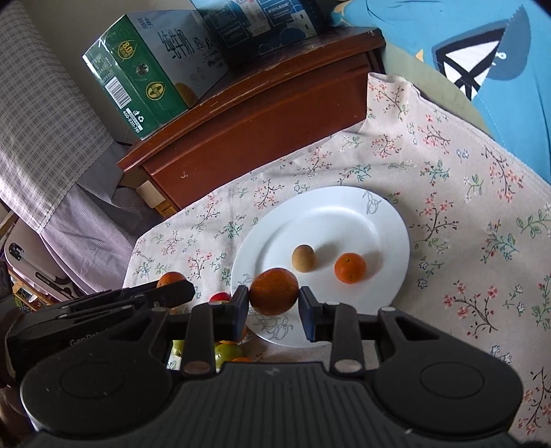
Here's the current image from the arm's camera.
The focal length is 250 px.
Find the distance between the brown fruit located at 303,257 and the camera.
26.6 centimetres

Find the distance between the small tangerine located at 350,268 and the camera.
22.9 centimetres

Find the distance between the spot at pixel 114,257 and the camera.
63.3 centimetres

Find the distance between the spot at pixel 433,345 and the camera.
5.8 centimetres

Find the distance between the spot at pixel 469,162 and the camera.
20.5 centimetres

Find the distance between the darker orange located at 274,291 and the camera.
13.8 centimetres

